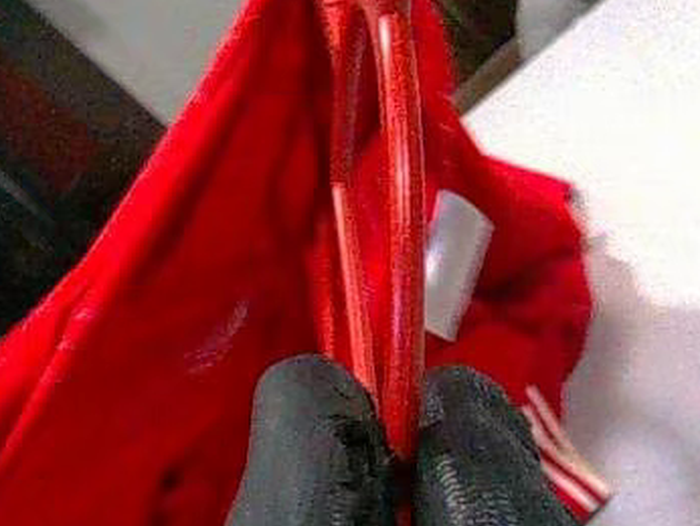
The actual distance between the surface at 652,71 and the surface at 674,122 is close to 7.8 centimeters.
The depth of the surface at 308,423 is 7.5 centimeters.
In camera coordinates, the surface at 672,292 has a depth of 31.3 centimeters.
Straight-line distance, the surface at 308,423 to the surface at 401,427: 1.2 centimeters.
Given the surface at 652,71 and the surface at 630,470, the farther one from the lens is the surface at 652,71.
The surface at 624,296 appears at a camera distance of 33.7 centimeters.
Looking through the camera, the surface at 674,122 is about 41.4 centimeters away.
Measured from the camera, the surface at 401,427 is 8.2 centimeters away.
